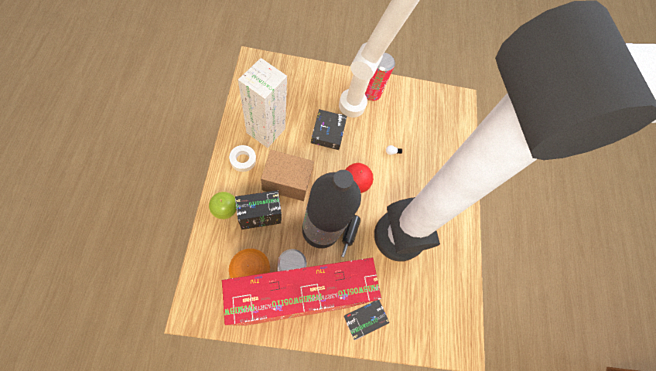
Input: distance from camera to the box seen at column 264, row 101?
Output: Approximately 71.2 cm
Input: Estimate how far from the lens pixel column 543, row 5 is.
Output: Approximately 214.9 cm
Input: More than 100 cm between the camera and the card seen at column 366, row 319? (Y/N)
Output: N
